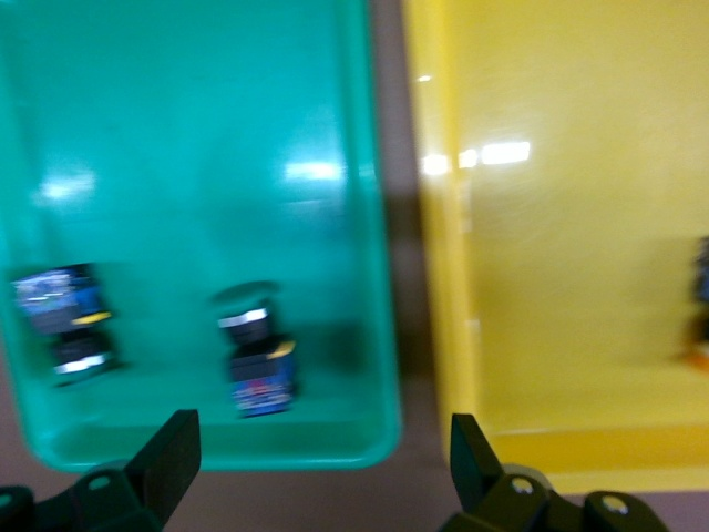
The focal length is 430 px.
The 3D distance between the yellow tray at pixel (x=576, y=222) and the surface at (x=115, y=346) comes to 31.3 cm.
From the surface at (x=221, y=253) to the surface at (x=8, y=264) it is 14.0 cm.
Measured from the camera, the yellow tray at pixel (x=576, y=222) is 25.0 cm away.
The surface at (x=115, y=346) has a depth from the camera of 29.8 cm.
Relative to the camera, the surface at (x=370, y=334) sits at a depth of 26.7 cm.
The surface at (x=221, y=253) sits 27.7 cm from the camera.
